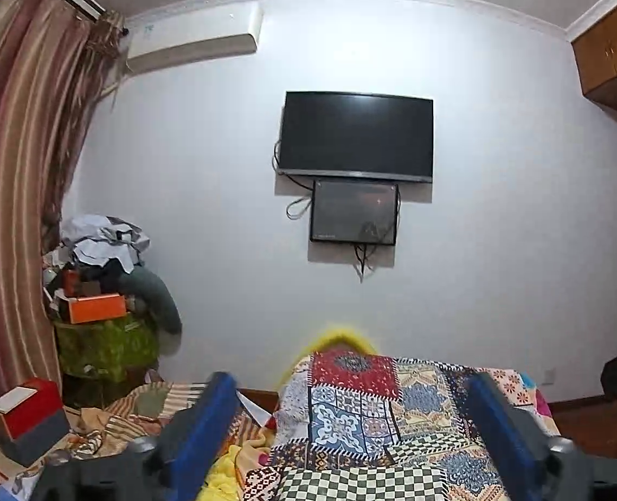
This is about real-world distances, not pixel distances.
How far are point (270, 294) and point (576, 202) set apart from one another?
1797 millimetres

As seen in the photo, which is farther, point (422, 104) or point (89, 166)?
point (89, 166)

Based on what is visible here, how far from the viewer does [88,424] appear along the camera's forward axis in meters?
0.705

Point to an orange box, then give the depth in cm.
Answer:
(97, 307), 124.1 cm

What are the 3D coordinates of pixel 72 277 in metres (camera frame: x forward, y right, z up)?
(1.295, -1.131, -0.088)

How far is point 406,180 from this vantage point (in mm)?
1507

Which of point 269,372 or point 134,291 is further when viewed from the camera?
point 269,372

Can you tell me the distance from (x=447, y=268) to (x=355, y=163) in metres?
0.682

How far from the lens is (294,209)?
5.345ft

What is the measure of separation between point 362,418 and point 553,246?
4.940ft

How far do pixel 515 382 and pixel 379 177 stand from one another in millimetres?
1061

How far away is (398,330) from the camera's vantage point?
5.218 ft

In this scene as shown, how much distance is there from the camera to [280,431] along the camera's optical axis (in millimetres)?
689

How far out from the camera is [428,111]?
1481 mm

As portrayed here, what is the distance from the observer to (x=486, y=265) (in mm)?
1529

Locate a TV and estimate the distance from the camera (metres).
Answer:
(355, 135), 1.521 metres

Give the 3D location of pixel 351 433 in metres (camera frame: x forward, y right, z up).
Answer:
(0.655, 0.086, -0.404)

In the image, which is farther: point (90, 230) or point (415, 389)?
point (90, 230)

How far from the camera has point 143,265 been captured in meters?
1.640

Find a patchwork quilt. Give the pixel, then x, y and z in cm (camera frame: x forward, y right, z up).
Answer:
(379, 416), at (72.7, 16.6, -40.2)
